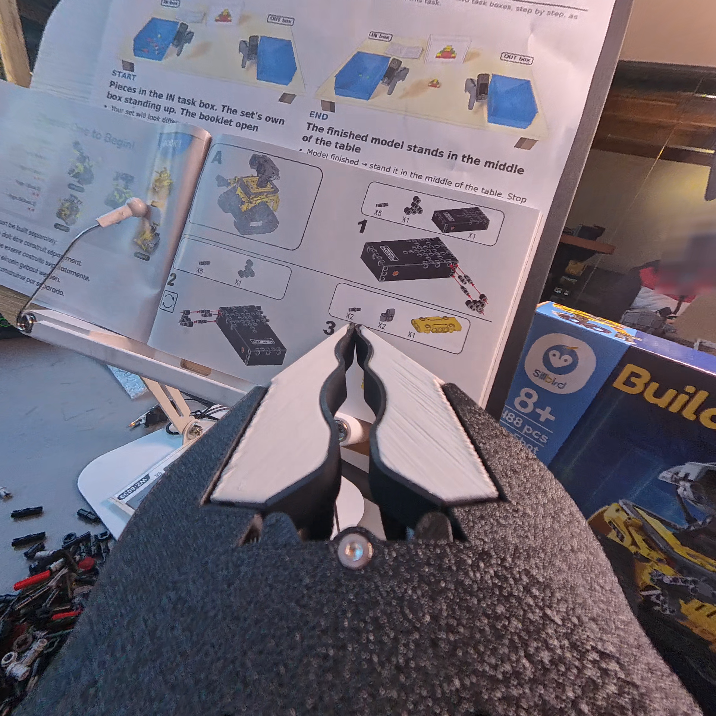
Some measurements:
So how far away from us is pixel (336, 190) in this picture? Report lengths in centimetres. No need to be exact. 16 cm
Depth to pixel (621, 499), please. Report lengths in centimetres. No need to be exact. 21 cm
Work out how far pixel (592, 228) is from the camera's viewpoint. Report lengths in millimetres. 1332 mm
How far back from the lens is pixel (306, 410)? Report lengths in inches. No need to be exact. 3 in
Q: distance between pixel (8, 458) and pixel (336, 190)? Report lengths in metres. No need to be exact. 0.37 m
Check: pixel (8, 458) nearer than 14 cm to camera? no
